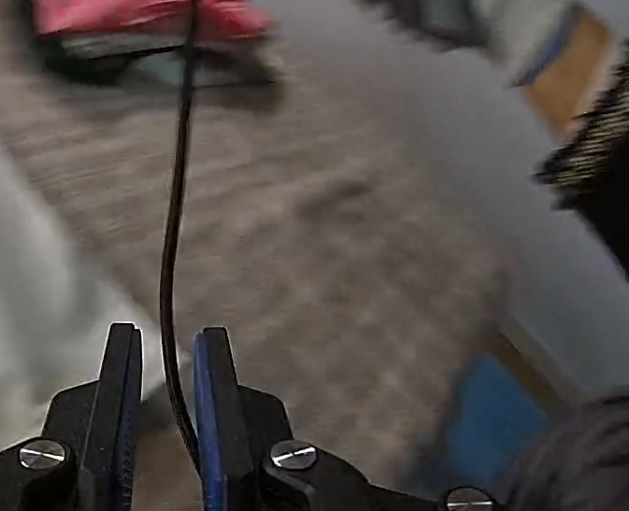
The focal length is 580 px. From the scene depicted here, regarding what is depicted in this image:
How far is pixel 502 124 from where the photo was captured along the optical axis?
3.866ft

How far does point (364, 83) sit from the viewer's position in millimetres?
1275

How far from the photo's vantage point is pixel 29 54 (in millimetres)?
351

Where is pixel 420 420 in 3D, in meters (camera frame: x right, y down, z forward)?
(0.069, 0.102, 0.346)

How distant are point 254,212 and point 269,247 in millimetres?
29

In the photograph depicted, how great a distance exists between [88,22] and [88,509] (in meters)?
0.396

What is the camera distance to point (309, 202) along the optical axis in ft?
1.426

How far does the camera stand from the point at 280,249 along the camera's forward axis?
0.376m

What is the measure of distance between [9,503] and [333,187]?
16.78 inches

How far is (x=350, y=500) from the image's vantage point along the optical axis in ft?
0.253

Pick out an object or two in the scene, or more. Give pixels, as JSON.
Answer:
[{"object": "thin black cable", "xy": [183, 132]}]

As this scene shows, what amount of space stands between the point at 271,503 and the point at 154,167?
299 millimetres

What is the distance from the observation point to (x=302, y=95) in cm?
57.6

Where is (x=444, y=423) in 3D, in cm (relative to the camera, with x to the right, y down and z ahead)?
(8.8, 10.8, 35.8)

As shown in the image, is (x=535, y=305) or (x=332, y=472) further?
(x=535, y=305)

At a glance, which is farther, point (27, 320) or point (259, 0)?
point (259, 0)

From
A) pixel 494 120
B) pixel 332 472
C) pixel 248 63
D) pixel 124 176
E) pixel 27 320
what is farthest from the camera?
pixel 494 120

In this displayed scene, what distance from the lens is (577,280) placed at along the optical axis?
1.224m
